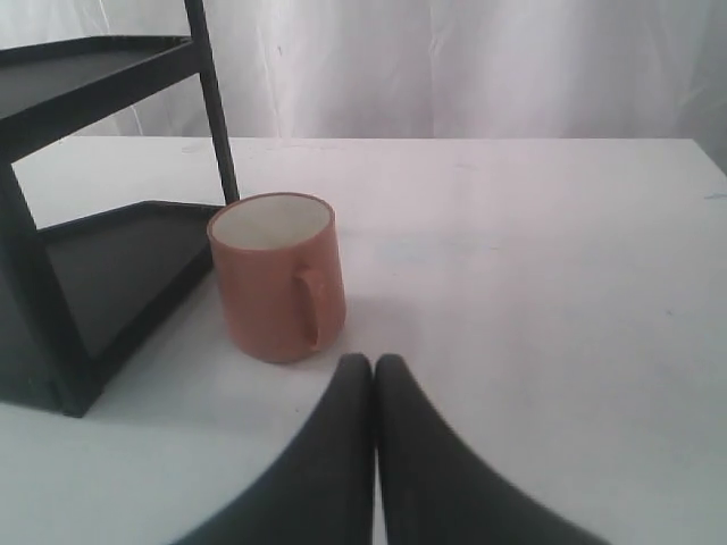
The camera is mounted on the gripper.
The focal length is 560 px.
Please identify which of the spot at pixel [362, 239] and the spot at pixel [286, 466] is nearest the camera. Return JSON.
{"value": "spot at pixel [286, 466]"}
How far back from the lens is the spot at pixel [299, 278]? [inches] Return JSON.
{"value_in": 13.1}
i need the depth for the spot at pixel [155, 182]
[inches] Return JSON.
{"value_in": 25.3}
